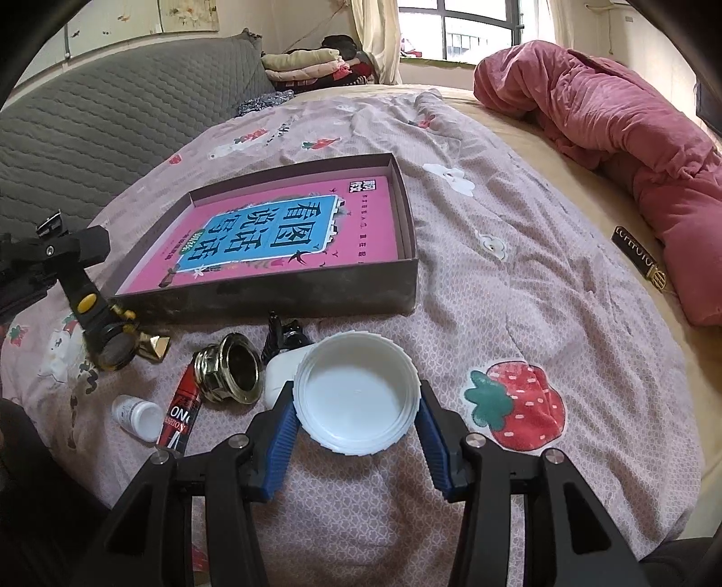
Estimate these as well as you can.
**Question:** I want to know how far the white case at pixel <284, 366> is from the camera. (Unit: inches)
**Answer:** 6.1 inches

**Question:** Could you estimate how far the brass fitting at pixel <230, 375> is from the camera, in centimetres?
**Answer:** 14.3 centimetres

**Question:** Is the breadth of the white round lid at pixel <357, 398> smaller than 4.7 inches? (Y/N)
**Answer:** Y

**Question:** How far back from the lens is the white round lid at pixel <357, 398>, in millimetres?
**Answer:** 105 millimetres

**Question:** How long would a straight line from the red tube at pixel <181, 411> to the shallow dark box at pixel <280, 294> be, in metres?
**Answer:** 0.103 metres

